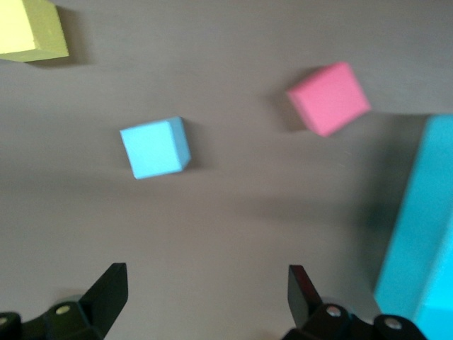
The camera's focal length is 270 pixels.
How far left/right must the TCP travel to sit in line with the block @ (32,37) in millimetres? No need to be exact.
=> 198 mm to the left
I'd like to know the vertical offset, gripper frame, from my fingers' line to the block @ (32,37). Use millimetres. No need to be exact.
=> 187 mm up
